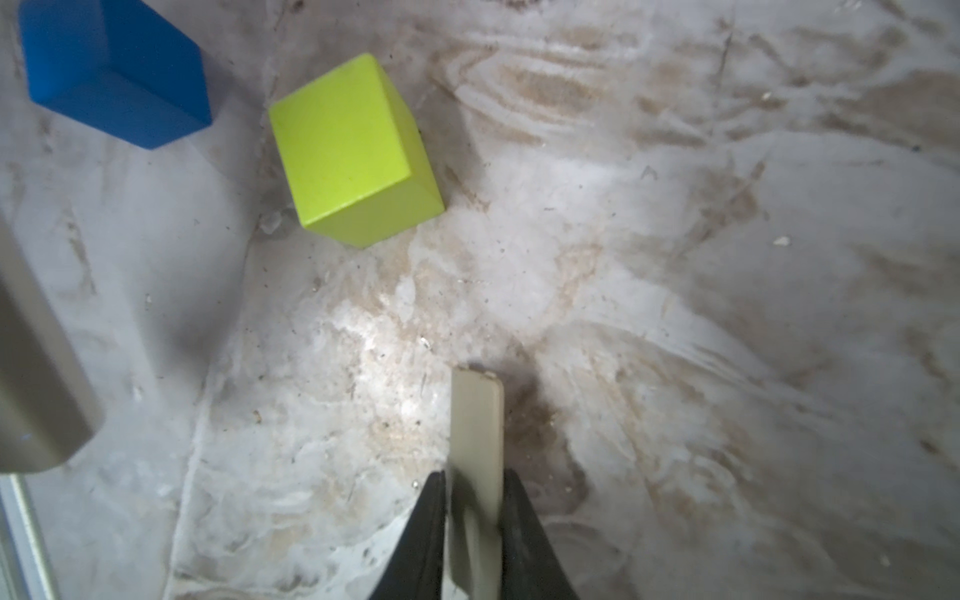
the blue cube seen at (114, 73) sideways correction: Left: 9.7 cm.
the green cube seen at (353, 150) offset from fingertips: Left: 2.6 cm / up: 8.0 cm / forward: 2.2 cm.
remaining end effector advance to the blue cube seen at (114, 73): 4.9 cm.
the blue cube seen at (114, 73) vertical displacement from gripper boresight, wrist camera: Up: 9.7 cm.
